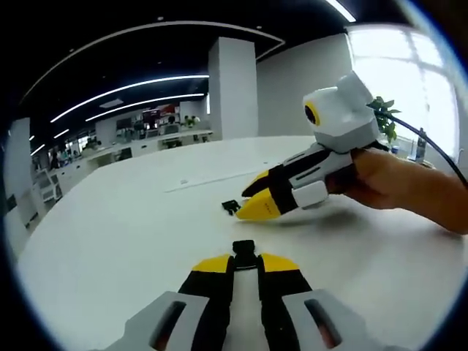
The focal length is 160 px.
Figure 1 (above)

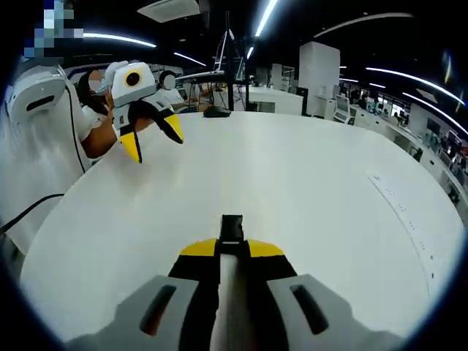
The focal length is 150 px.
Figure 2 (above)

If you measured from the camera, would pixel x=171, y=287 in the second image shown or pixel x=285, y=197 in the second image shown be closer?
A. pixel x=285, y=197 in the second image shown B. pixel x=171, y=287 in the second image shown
B

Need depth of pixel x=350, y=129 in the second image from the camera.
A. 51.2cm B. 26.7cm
A

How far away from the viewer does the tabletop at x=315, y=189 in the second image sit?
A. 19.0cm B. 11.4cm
A

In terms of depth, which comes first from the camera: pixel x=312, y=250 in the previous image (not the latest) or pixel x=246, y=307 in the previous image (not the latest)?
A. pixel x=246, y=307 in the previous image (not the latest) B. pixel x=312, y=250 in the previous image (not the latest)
A

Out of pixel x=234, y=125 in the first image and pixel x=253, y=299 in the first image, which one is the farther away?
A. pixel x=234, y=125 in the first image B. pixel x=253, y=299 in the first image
A

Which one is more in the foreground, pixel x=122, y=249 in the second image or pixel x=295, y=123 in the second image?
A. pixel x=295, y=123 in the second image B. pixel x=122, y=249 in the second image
B

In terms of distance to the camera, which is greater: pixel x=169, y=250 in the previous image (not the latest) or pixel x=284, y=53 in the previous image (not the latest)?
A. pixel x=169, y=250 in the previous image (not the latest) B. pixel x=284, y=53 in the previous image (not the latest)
B

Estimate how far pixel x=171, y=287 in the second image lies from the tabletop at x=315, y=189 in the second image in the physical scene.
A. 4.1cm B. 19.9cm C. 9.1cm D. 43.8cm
B

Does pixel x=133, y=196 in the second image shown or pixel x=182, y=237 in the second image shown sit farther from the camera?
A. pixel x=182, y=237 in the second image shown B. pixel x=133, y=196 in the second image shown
B

